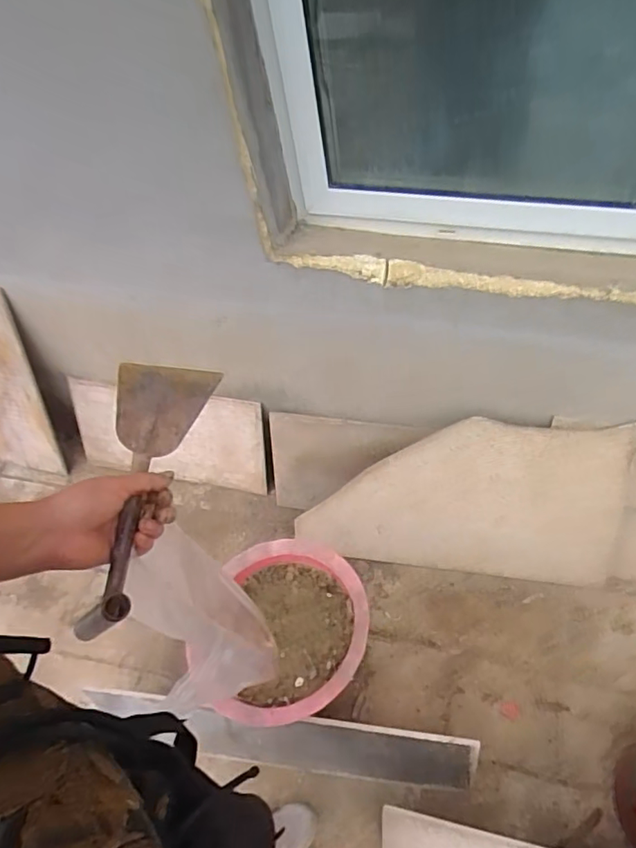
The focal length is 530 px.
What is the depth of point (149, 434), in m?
0.475
